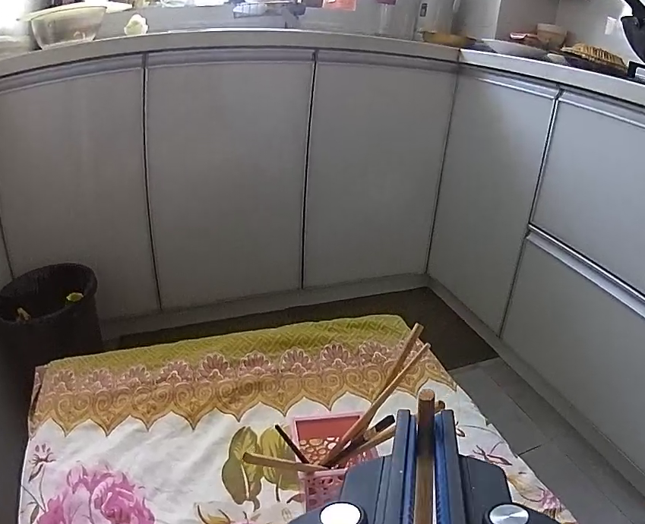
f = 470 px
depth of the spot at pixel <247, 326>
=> Roughly 1.304 metres
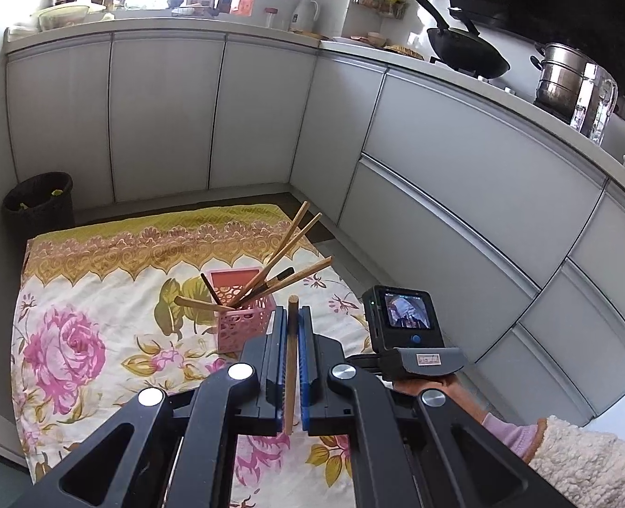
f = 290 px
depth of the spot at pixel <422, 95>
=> Roughly 0.705 metres
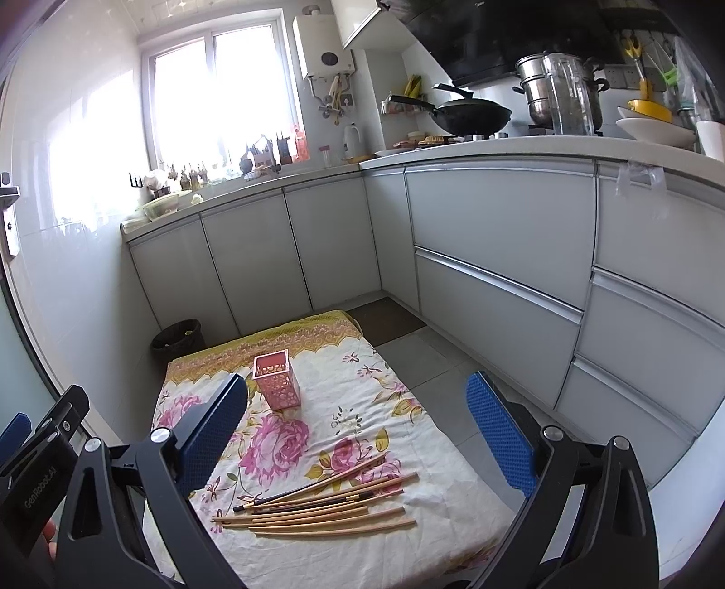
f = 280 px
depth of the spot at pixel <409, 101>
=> Roughly 0.770 metres
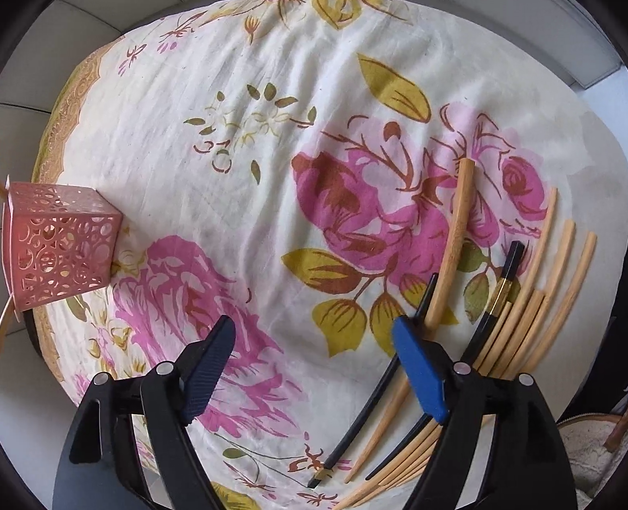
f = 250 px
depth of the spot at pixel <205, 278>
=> Roughly 0.135 metres
